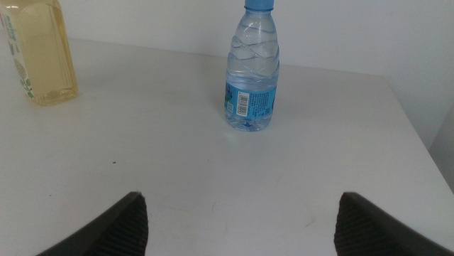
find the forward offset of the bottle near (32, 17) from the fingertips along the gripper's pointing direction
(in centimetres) The bottle near (32, 17) is 29.8 centimetres ahead.
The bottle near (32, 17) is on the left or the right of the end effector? Confirmed: left.
